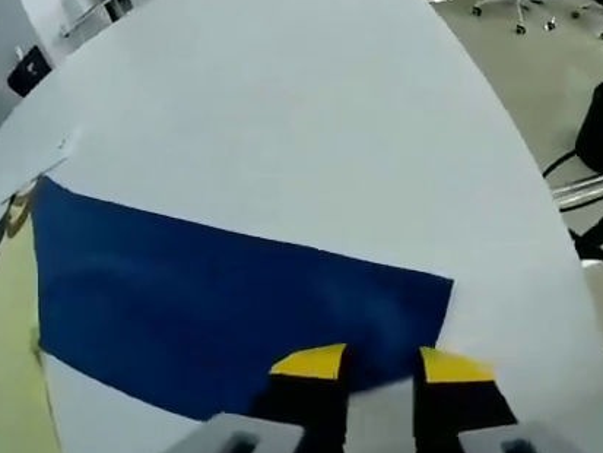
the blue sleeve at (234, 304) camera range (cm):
15.0
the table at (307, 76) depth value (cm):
21.8
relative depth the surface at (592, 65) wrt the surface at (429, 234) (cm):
83.0
